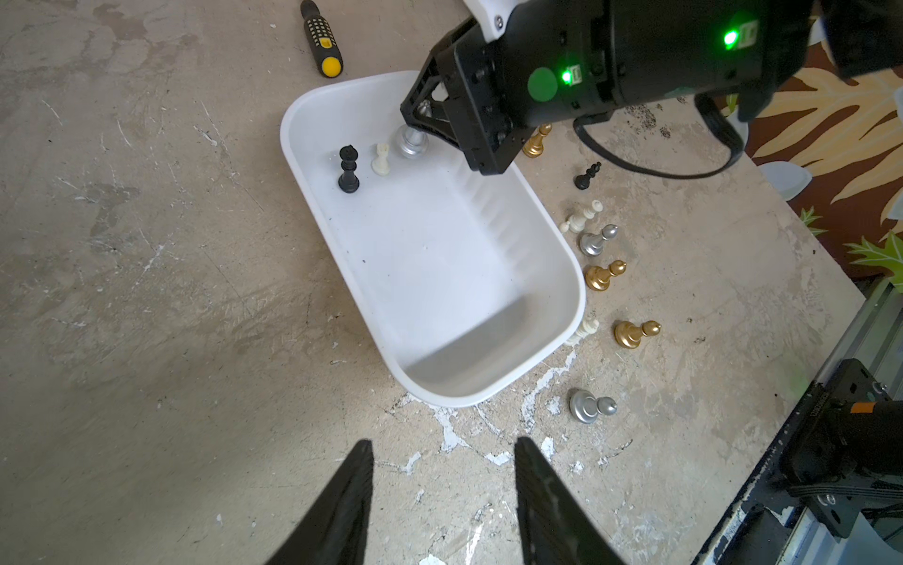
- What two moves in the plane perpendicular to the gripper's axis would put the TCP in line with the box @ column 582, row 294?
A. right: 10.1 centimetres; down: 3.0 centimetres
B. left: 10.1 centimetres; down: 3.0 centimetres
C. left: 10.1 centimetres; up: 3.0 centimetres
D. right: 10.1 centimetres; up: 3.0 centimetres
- A
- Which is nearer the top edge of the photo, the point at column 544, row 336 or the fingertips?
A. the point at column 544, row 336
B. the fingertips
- A
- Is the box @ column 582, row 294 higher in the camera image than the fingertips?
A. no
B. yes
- B
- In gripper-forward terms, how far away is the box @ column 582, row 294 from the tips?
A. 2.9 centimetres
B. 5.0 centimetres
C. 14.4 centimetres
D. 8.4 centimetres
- C
